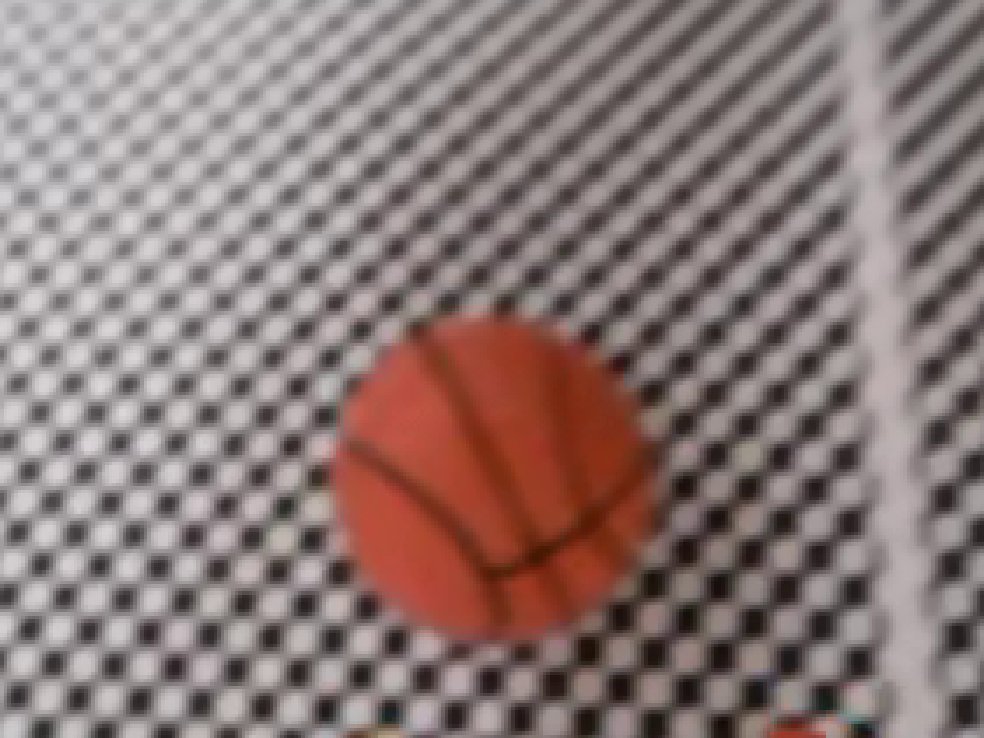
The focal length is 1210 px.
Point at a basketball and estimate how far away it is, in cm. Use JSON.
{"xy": [495, 477], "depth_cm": 21.9}
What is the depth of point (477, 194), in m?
0.27
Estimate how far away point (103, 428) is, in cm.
25.6
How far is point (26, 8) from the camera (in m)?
0.29
